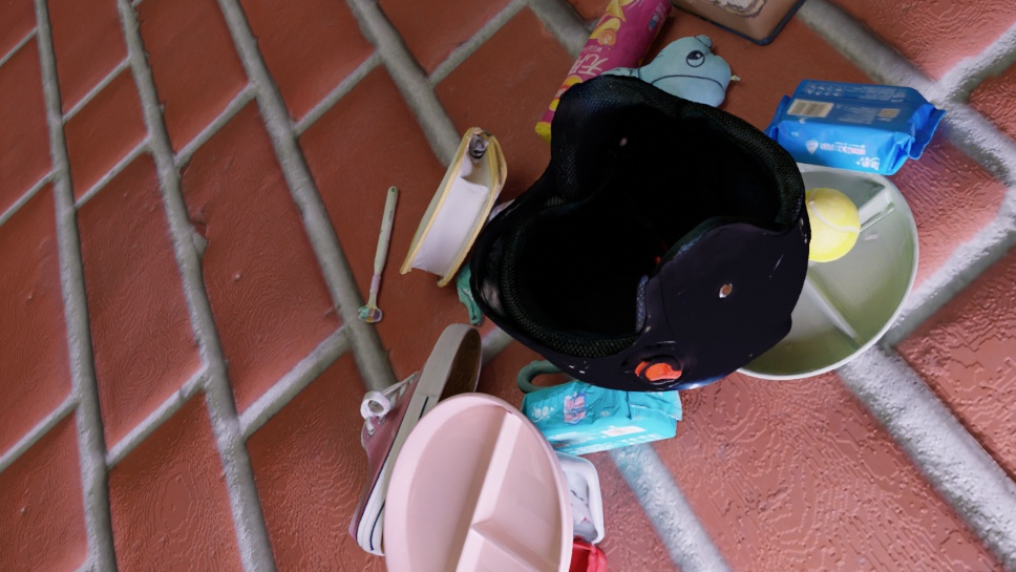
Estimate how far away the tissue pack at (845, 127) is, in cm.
89.6
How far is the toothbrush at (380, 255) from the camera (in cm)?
118.8
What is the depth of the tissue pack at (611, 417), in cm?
87.6
